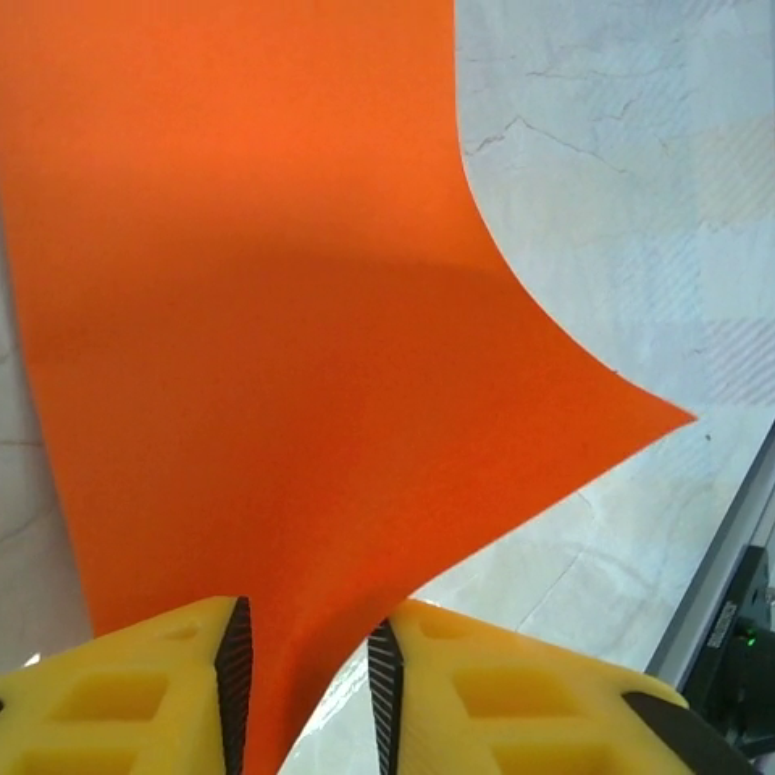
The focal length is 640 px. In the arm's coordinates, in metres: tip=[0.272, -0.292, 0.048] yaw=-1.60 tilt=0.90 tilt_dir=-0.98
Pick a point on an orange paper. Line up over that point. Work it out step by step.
Orange paper: at (304, 388)
Where the gripper would land: (193, 589)
Gap right in the image ≈ 0.026 m
Gap up in the image ≈ 0.036 m
Image right, in the arm's axes = (cos(yaw), sin(yaw)) = (cos(-1.60), sin(-1.60)) = (-0.029, -1.000)
Image up, in the arm's axes = (-sin(yaw), cos(yaw)) = (1.000, -0.029)
Move = gap right · image right + gap up · image up = 0.026 · (-0.029, -1.000) + 0.036 · (1.000, -0.029) = (0.035, -0.027) m
Target = tip + move = (0.272, -0.292) + (0.035, -0.027) = (0.307, -0.319) m
Length of the move = √(0.035² + (-0.027)²) = 0.044 m
Lined up to begin with (within 0.02 m)? 0.044 ≥ 0.02, so no
